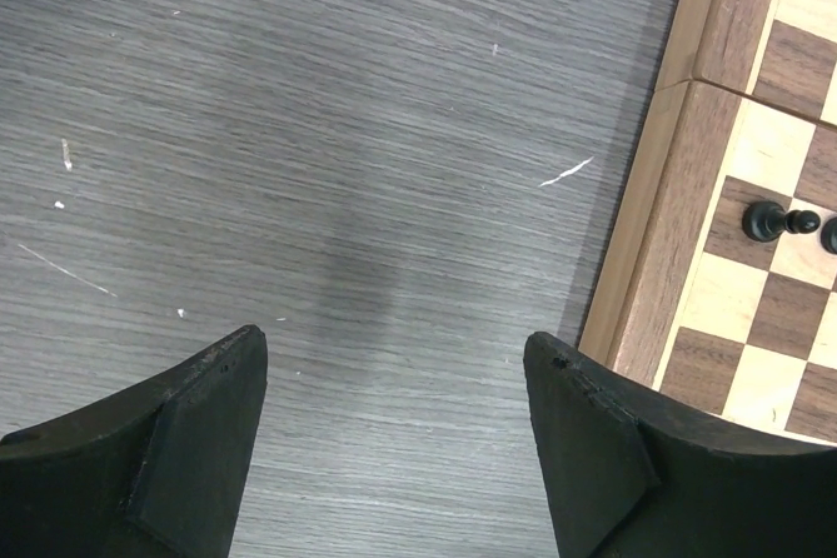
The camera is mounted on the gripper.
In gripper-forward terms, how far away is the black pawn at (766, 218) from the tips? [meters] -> 0.062 m.
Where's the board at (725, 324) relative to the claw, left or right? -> Right.
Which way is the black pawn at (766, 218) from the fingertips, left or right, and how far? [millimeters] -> Right: 137 mm.
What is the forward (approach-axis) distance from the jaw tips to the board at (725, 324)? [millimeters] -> 38 mm.
